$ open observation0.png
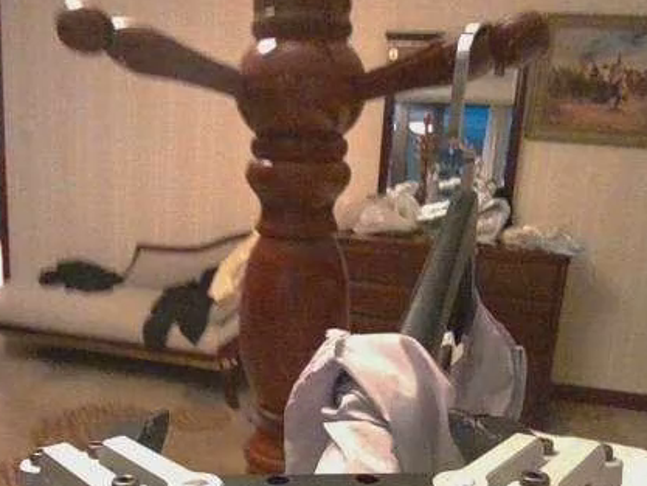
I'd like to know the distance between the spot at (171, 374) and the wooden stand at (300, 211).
about 3.16 m
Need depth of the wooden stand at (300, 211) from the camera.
about 0.42 m
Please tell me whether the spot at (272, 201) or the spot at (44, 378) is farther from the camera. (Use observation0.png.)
the spot at (44, 378)
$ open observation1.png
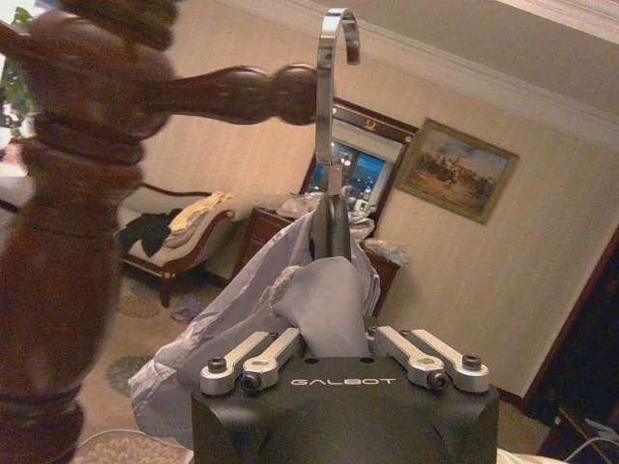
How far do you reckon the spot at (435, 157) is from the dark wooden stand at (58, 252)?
about 3.25 m
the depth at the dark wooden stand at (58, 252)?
about 0.24 m
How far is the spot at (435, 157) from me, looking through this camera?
about 3.19 m
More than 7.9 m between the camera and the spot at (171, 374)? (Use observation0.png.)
no
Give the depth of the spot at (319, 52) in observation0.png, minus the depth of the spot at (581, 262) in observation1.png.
-2.82 m
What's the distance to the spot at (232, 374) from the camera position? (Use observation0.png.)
about 2.99 m
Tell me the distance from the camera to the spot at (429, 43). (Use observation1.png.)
about 2.99 m
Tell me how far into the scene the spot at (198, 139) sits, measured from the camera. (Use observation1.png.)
about 3.36 m
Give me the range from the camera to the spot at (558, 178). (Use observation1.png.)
about 3.13 m
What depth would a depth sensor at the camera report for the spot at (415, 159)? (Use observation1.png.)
about 3.20 m
